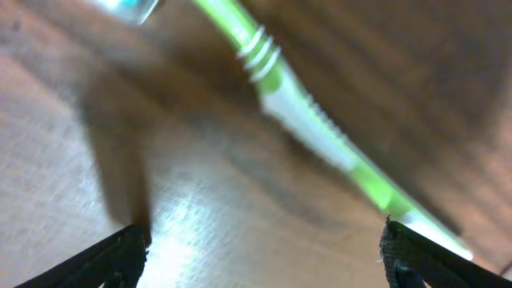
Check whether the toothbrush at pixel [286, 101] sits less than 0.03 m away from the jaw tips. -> no
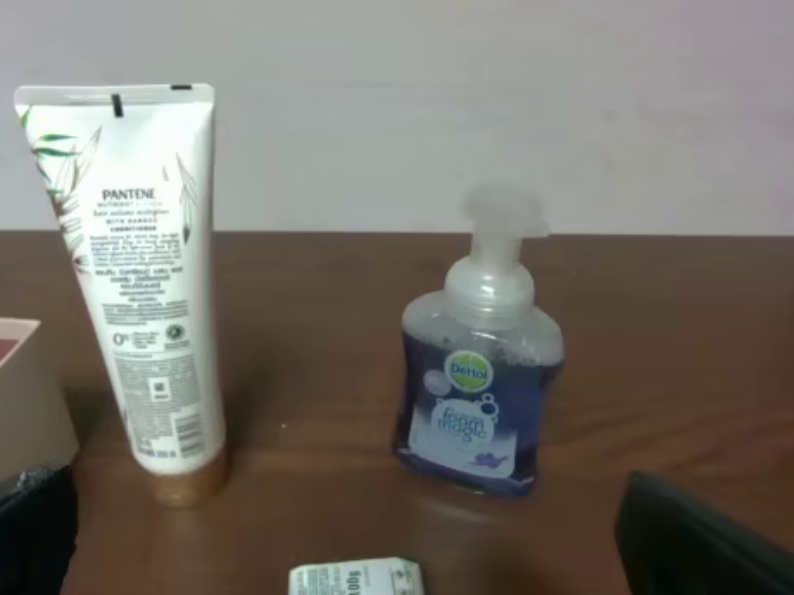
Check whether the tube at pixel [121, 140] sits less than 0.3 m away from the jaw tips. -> yes
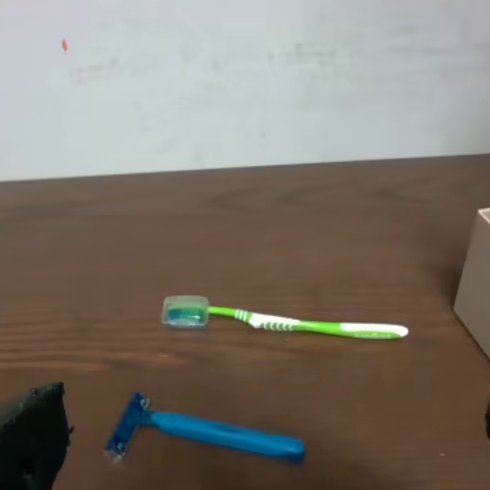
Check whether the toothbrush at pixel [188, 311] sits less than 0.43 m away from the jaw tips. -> yes
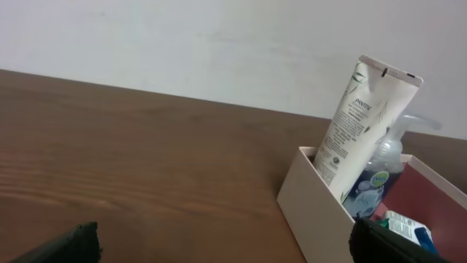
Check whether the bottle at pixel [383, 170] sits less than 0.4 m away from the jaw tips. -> yes
